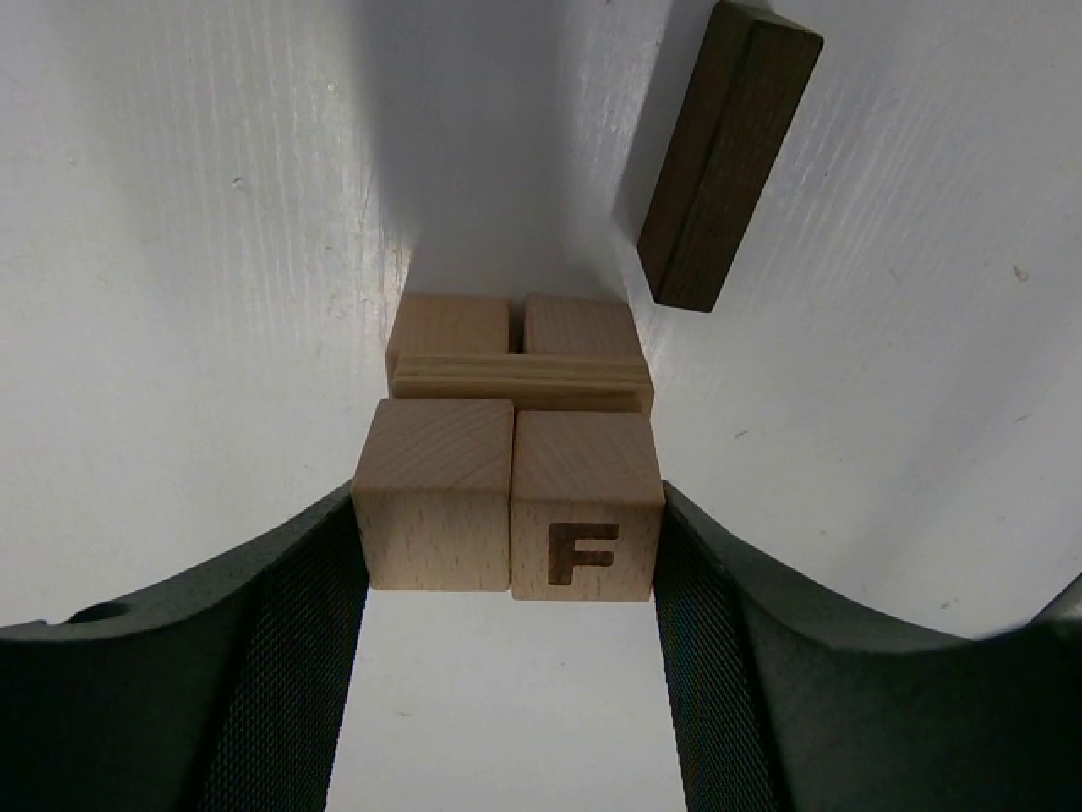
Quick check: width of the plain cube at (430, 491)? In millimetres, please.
Somewhere near 29 millimetres.

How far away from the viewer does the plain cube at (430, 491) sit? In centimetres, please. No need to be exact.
Somewhere near 12 centimetres.

